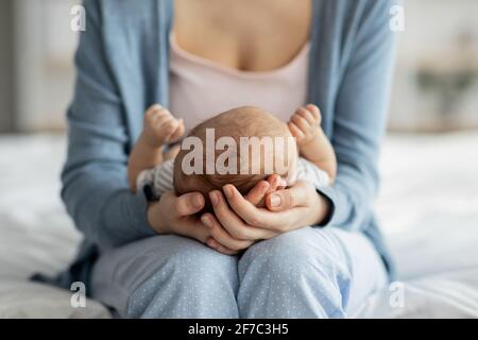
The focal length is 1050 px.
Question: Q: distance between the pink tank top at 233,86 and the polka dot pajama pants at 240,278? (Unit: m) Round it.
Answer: 0.3

